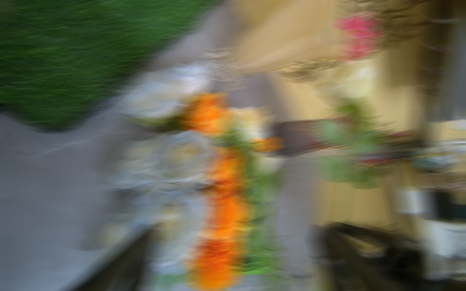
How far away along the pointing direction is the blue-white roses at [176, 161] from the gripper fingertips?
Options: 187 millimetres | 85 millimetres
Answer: 85 millimetres
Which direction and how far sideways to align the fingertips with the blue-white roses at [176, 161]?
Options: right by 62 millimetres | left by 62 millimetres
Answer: left by 62 millimetres
